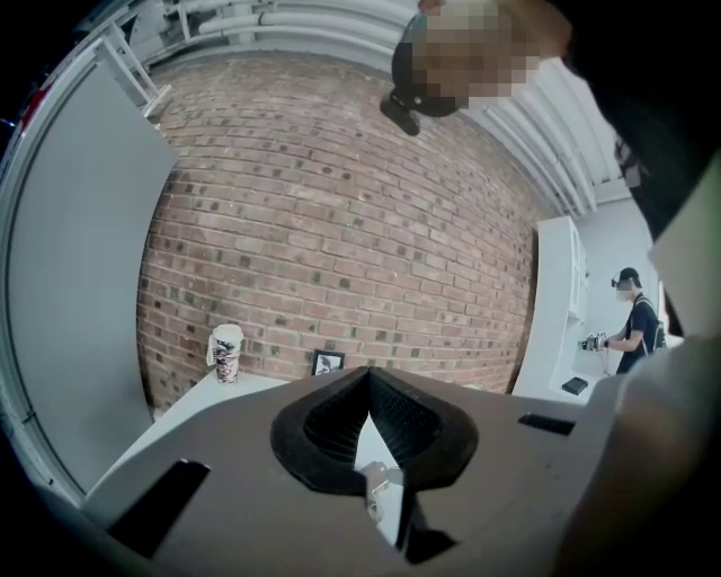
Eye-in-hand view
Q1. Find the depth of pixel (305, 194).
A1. 55.0 cm

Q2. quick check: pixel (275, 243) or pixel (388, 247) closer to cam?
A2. Pixel (275, 243)

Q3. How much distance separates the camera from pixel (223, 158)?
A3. 45.7 cm

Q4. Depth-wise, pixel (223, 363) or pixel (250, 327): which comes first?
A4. Pixel (223, 363)

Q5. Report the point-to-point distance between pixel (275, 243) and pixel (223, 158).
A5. 44.0 cm

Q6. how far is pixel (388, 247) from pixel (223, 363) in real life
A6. 67.6 cm

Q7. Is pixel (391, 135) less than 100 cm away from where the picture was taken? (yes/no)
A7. Yes

